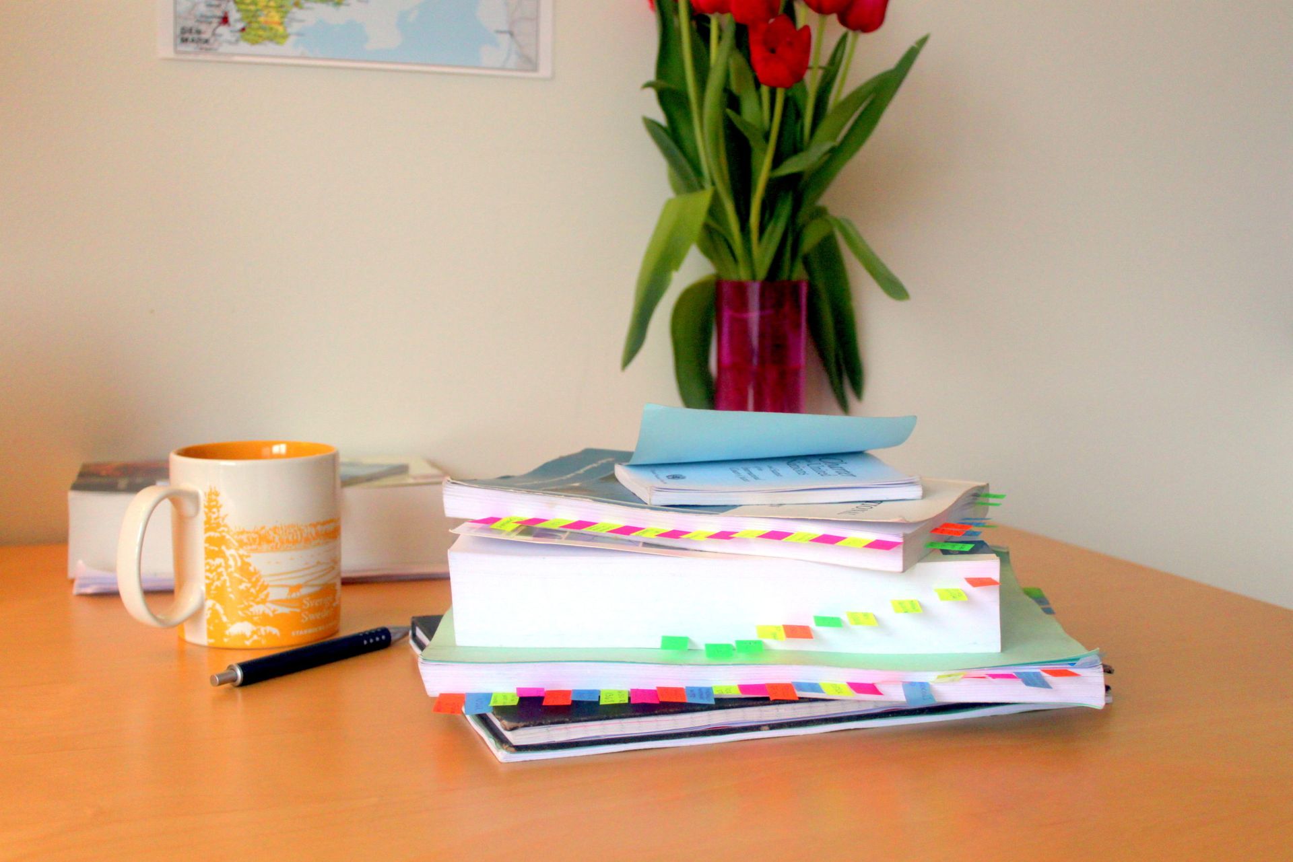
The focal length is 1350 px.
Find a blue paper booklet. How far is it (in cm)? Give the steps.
Pixel: (771, 481)
Edge pixels: (621, 481), (918, 478)
Size in the image = √((918 - 621)² + (481 - 478)²) = 297 px
True size ≈ 13.2 cm
Distance = focal length × true size / size in the image = 1350 × 13.2 / 297 = 60.0 cm
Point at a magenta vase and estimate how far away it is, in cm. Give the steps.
Pixel: (760, 345)
Edge pixels: (760, 282), (760, 410)
Size in the image = 410 - 282 = 128 px
True size ≈ 8.8 cm
Distance = focal length × true size / size in the image = 1350 × 8.8 / 128 = 92.8 cm
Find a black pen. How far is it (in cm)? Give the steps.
Pixel: (309, 657)
Edge pixels: (211, 683), (407, 631)
Size in the image = √((407 - 211)² + (683 - 631)²) = 203 px
True size ≈ 9.7 cm
Distance = focal length × true size / size in the image = 1350 × 9.7 / 203 = 64.5 cm
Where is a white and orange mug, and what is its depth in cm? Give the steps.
Pixel: (243, 544)
Edge pixels: (143, 622), (337, 474)
Size in the image = √((337 - 143)² + (622 - 474)²) = 244 px
True size ≈ 11.9 cm
Distance = focal length × true size / size in the image = 1350 × 11.9 / 244 = 65.8 cm
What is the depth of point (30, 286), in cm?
87.6
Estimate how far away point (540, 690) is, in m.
0.55
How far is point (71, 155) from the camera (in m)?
0.87
